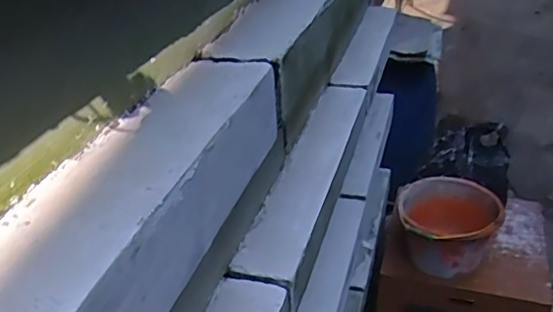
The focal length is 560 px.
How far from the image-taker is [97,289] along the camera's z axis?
0.28 meters

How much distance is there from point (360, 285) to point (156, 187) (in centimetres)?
120.6

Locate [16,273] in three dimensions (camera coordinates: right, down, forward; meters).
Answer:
(-0.132, 0.059, 0.285)

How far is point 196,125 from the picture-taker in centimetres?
42.3

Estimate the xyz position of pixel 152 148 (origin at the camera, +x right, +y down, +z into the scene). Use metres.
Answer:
(-0.087, -0.005, 0.394)

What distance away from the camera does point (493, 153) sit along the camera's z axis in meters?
1.72

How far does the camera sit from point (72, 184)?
14.08 inches

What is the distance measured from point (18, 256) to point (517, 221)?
5.468ft

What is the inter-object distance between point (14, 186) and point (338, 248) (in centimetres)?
96.4

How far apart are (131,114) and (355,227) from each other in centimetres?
92.3

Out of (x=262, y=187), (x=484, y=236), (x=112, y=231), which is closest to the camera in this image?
(x=112, y=231)

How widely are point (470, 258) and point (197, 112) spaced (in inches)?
47.50

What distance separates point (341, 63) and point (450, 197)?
0.59 metres

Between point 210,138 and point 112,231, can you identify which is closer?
point 112,231

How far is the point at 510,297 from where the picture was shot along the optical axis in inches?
57.57

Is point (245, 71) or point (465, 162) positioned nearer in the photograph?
point (245, 71)

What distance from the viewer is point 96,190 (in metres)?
0.35

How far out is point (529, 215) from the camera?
174.1 cm

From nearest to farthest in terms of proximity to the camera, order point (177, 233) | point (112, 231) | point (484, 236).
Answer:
point (112, 231) → point (177, 233) → point (484, 236)

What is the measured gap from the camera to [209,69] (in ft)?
1.71

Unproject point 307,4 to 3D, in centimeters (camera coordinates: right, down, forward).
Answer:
(4.1, -19.8, 73.4)

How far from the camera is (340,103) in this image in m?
1.09

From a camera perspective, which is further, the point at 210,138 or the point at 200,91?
the point at 200,91
